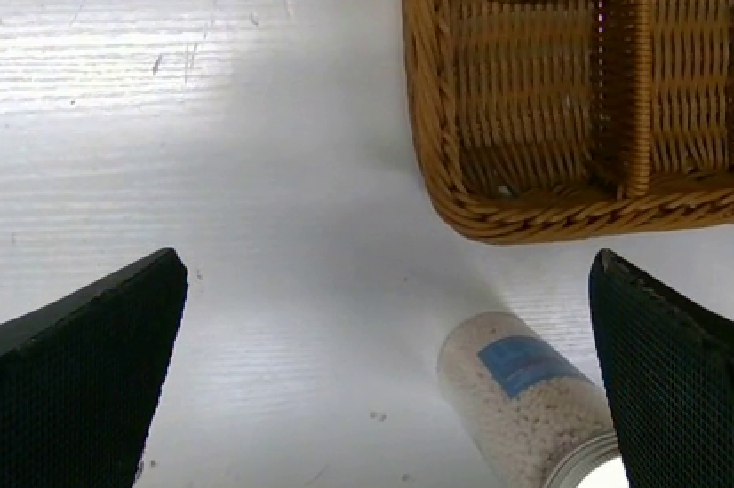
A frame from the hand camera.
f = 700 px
(1) Quick one: depth of the small blue label at <519, 361> in millimeters? Number only.
Solution: 315
(2) Is the small blue label at <519, 361> located on the left relative to the gripper in this image?
Solution: no
